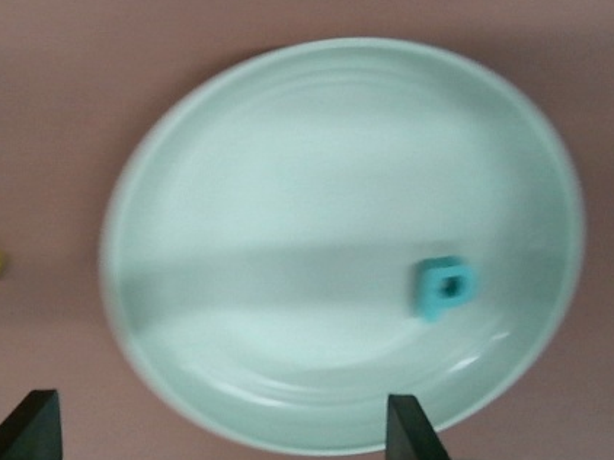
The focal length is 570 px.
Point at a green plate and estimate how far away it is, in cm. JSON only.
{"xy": [291, 187], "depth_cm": 24.5}
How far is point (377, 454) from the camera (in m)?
0.31
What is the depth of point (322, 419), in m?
0.28
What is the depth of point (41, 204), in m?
0.25
